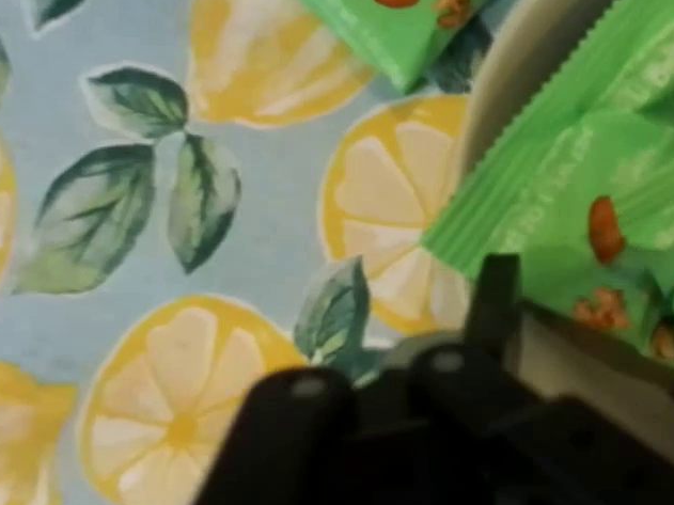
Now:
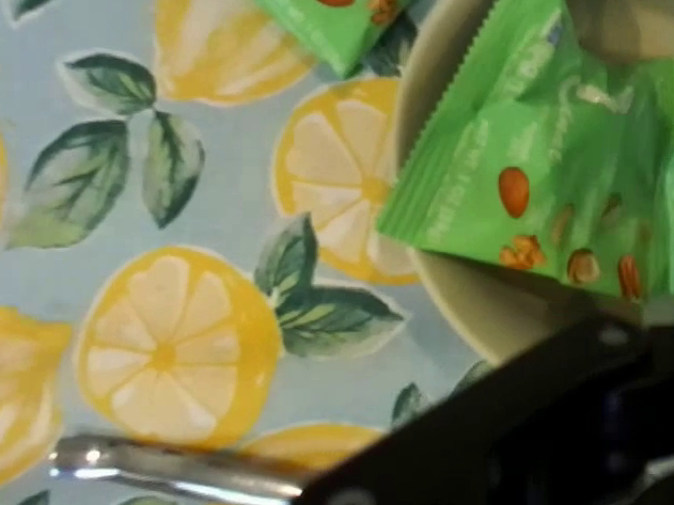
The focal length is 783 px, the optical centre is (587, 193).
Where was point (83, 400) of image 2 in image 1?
[86, 480]
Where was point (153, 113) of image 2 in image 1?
[183, 136]
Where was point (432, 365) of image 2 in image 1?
hidden
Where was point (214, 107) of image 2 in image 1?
[253, 129]
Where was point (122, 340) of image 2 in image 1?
[134, 408]
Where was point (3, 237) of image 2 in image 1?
[10, 280]
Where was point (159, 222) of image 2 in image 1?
[186, 266]
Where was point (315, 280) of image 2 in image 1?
[366, 341]
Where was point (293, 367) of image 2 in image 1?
hidden
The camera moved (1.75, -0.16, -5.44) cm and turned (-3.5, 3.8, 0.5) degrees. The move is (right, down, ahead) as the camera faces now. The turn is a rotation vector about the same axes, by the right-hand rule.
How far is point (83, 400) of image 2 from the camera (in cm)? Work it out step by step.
Same point in image 1: (86, 480)
Lens distortion: small
Without the rotation = (86, 480) rotated by (3.5, -3.8, -0.5) degrees = (24, 443)
Shift in x = 24 − 83 = -59 px
Pixels from centre = 24 − 587 = -563 px
Depth = (focal length × move right − pixels from centre × move ahead) ÷ shift = (783 × 1.75 − (-563) × (-5.44)) ÷ (-59) = (1370.25 − 3062.72) ÷ (-59) = -1692.47 ÷ (-59) = 28.7 cm
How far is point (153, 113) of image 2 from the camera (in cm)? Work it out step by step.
Same point in image 1: (183, 136)
Lens distortion: small
Without the rotation = (183, 136) rotated by (3.5, -3.8, -0.5) degrees = (111, 88)
Shift in x = 111 − 153 = -42 px
Pixels from centre = 111 − 587 = -476 px
Depth = (focal length × move right − pixels from centre × move ahead) ÷ shift = (783 × 1.75 − (-476) × (-5.44)) ÷ (-42) = (1370.25 − 2589.44) ÷ (-42) = -1219.19 ÷ (-42) = 29.0 cm
